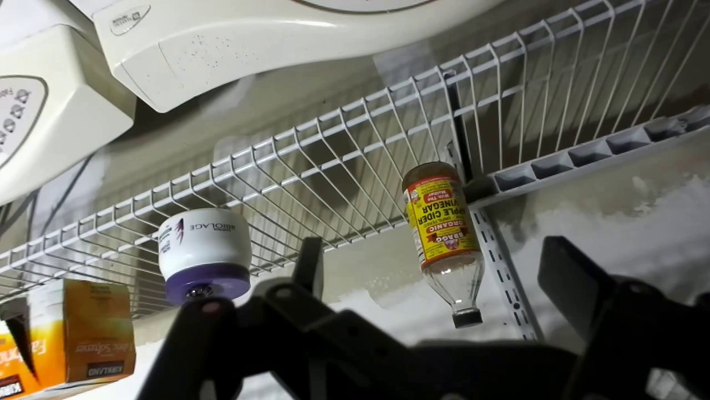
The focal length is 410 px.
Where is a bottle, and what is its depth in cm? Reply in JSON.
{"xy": [444, 222], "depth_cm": 44.9}
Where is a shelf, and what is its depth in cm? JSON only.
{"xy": [319, 133], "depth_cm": 40.2}
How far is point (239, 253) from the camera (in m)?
0.458
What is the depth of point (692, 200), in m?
0.544
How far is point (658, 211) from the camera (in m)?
0.556
